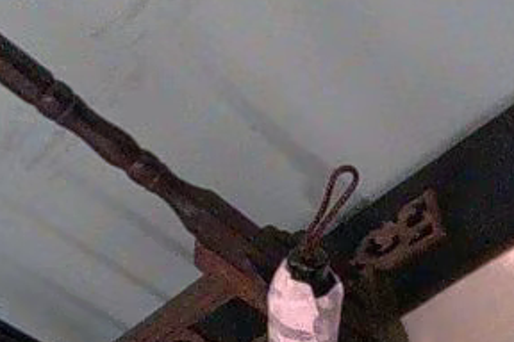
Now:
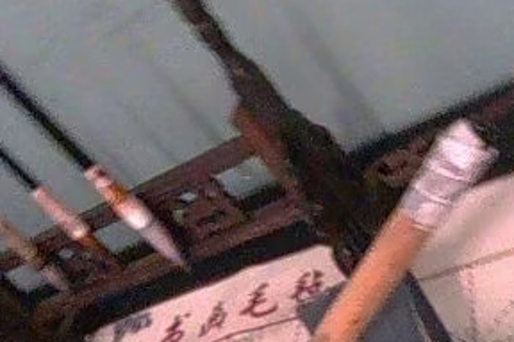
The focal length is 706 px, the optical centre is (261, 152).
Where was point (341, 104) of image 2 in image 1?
[309, 181]
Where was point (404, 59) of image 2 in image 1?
[368, 121]
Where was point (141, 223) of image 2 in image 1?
out of view
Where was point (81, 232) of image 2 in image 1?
out of view
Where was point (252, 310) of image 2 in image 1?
out of view
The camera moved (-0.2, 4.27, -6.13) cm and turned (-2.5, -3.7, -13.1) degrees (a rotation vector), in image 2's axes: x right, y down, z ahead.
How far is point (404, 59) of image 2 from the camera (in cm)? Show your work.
Match in image 1: (368, 121)
Lens distortion: small
Corrected for the turn = (368, 121) rotated by (2.5, 3.7, 13.1) degrees = (423, 120)
Shift in y = 120 - 59 = 61 px
Pixels from centre = 120 - 152 = -32 px
Depth = (focal length * move down - pixels from centre * move ahead) / shift = (706 * 4.27 - (-32) * (-6.13)) / 61 = (3014.62 - 196.16) / 61 = 2818.46 / 61 = 46.2 cm
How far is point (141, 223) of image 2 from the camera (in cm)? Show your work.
Match in image 1: out of view, so can't triangulate
Depth: about 38.4 cm
